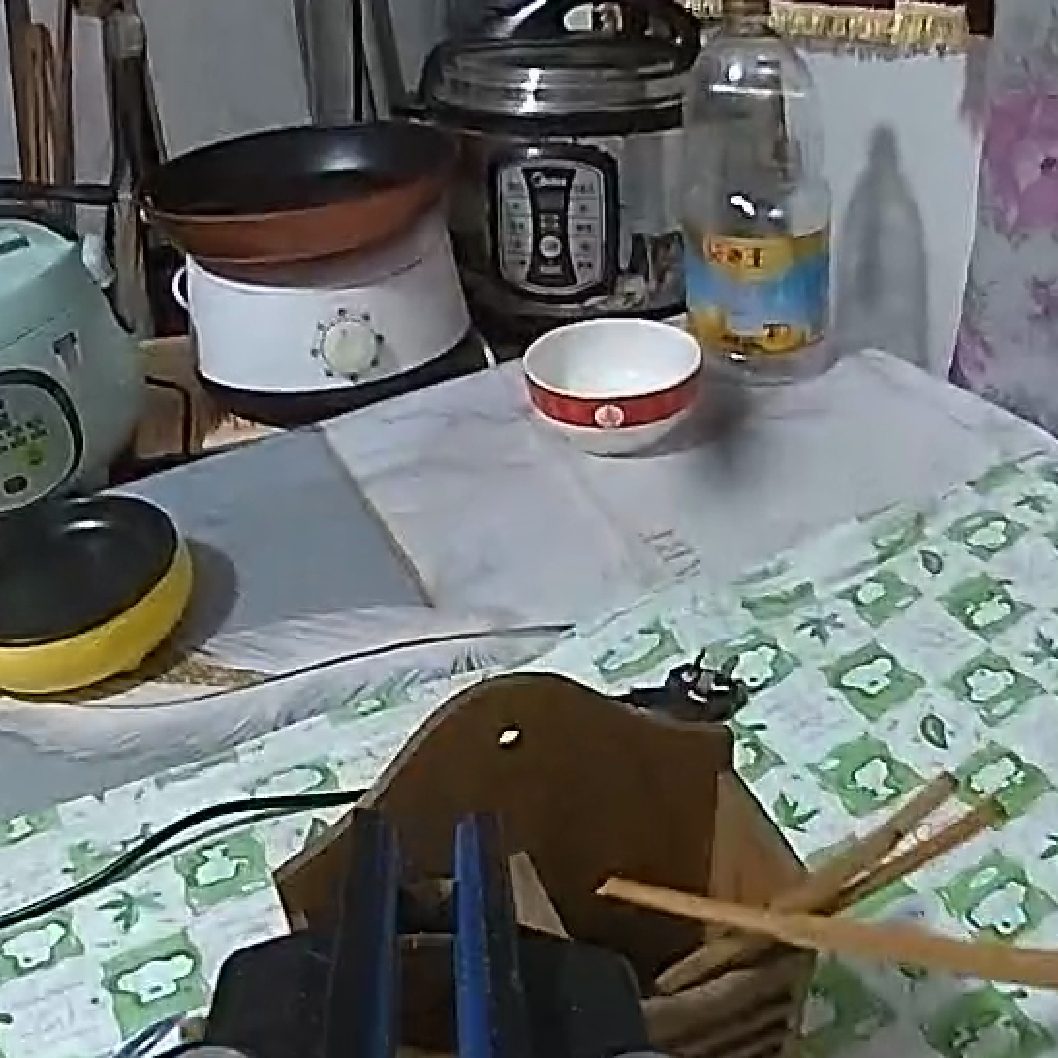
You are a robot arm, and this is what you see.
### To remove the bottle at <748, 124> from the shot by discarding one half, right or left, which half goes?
Right.

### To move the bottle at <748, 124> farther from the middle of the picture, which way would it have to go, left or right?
Right.

